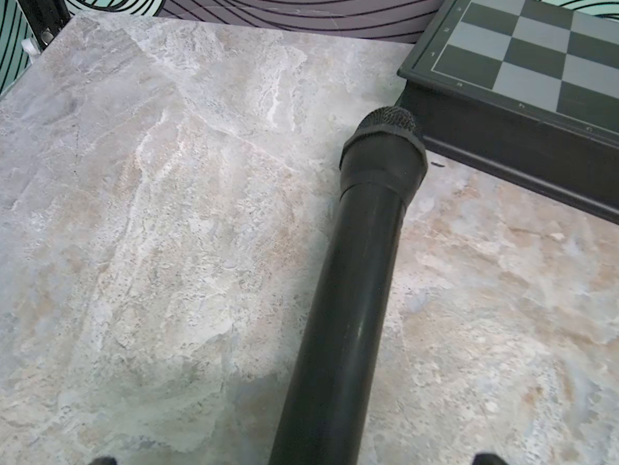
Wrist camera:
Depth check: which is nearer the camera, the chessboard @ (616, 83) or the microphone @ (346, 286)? the microphone
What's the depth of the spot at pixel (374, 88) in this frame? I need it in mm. 310mm
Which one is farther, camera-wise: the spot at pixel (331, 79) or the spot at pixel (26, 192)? the spot at pixel (331, 79)
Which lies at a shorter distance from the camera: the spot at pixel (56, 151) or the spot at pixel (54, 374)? the spot at pixel (54, 374)
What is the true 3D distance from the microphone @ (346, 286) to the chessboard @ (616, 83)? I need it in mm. 249mm
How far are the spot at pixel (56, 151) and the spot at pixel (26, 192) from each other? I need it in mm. 37mm
